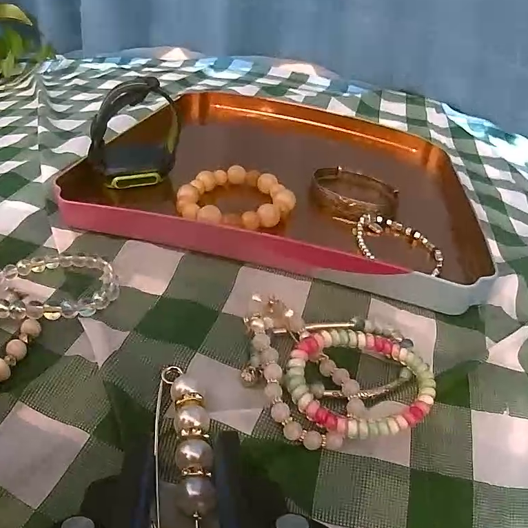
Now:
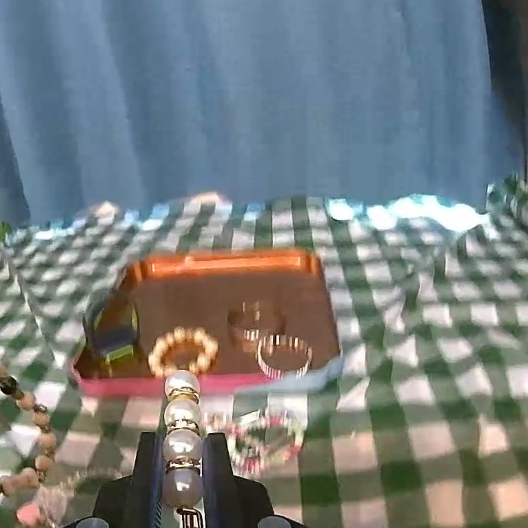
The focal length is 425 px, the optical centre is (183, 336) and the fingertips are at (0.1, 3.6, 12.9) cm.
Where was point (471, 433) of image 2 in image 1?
out of view
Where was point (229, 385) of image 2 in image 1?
[304, 261]
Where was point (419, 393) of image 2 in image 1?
out of view
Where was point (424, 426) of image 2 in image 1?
out of view
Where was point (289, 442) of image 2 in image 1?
[402, 395]
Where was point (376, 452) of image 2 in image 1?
out of view
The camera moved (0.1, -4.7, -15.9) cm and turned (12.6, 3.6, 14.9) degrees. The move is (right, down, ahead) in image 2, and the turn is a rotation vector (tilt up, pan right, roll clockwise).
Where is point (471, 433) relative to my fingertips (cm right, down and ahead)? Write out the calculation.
Same point in image 1: out of view, so can't triangulate
Estimated depth ≈ 25.3 cm
Right of the camera ≈ 21.1 cm
Down from the camera ≈ 7.1 cm
From the fingertips = (right, down, depth) - fingertips = (21.1, 7.1, 25.3) - (0.1, 3.6, 12.9) = (21.0, 3.5, 12.4) cm
Between the fingers? no
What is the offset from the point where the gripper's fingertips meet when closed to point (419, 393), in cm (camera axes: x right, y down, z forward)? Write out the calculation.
Same point in image 1: out of view, so can't triangulate
Estimated depth ≈ 30.6 cm
Right of the camera ≈ 19.3 cm
Down from the camera ≈ 4.6 cm
From the fingertips = (right, down, depth) - fingertips = (19.3, 4.6, 30.6) - (0.1, 3.6, 12.9) = (19.2, 1.0, 17.7) cm
Between the fingers? no
